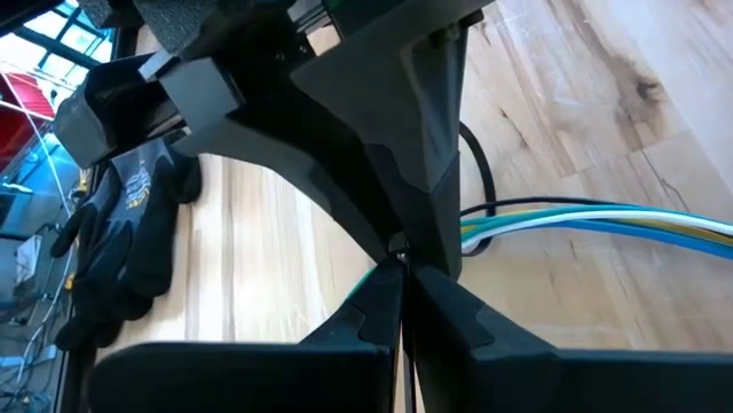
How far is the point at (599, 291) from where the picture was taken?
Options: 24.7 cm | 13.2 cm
13.2 cm
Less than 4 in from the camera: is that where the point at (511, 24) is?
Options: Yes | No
No
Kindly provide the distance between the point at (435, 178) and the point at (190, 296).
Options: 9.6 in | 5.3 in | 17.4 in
9.6 in
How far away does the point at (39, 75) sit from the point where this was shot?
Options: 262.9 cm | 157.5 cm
262.9 cm
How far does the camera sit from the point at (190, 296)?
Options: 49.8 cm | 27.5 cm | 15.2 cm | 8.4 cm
27.5 cm
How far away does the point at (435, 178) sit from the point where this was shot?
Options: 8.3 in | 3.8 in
3.8 in
